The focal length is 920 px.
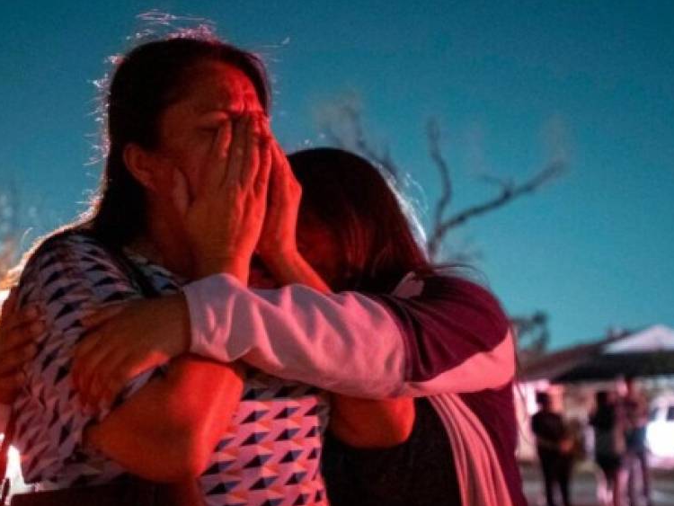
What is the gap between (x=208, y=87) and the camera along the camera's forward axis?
1.72m

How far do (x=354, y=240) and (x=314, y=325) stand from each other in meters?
0.78

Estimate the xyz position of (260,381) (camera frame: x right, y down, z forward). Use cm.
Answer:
(-13, 22, 158)

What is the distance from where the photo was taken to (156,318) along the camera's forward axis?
52.3 inches

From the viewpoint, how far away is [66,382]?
138 cm

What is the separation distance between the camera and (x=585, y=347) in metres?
37.4

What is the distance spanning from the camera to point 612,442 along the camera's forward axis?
472 inches

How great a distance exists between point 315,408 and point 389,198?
2.73 ft

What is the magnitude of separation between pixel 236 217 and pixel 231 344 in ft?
0.85

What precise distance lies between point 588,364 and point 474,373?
23453 millimetres

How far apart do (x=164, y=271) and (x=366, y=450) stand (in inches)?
22.5

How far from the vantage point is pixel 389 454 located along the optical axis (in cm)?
189

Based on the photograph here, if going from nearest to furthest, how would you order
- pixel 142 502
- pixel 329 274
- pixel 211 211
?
pixel 142 502 → pixel 211 211 → pixel 329 274

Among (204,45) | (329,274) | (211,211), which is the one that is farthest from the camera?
(329,274)

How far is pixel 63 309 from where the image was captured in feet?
4.69

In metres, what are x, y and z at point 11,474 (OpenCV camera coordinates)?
(-0.54, 0.36, 1.50)

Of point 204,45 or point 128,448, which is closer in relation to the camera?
point 128,448

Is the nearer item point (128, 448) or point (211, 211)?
point (128, 448)

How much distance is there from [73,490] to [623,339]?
38039 mm

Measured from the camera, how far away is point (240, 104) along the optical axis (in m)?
1.71

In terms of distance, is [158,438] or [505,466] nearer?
[158,438]

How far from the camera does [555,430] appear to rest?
38.1ft

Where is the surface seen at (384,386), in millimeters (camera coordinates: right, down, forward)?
(80, 227, 1564)
